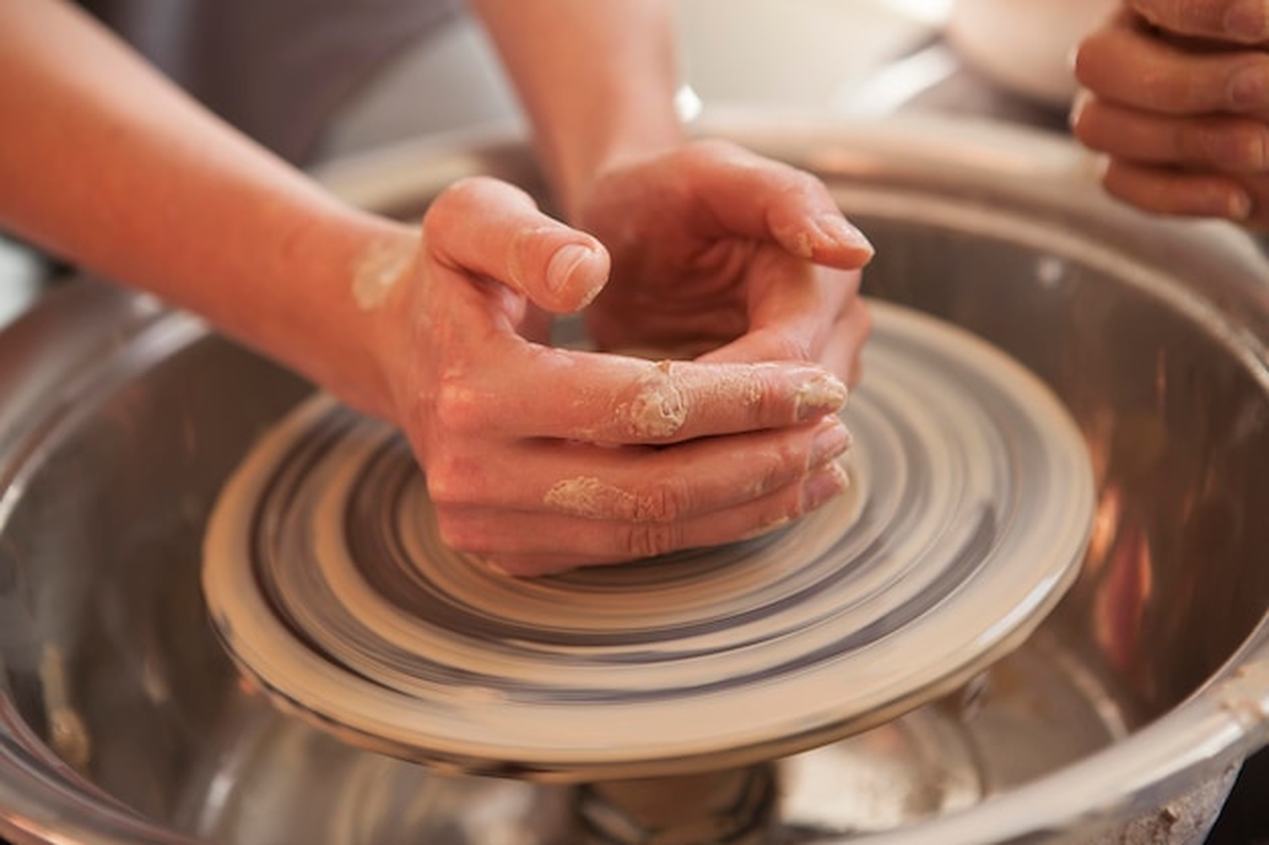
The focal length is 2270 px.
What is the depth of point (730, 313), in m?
0.848
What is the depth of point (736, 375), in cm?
70.1
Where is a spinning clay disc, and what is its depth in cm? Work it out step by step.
Pixel: (659, 621)
Edges: (228, 645), (1085, 529)
Apparent size = √((1085 − 228)² + (645 − 529)²) = 865 px
True size ≈ 29.0 cm
Depth = focal length × true size / apparent size = 2270 × 29.0 / 865 = 76.1 cm
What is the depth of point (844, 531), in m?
0.780
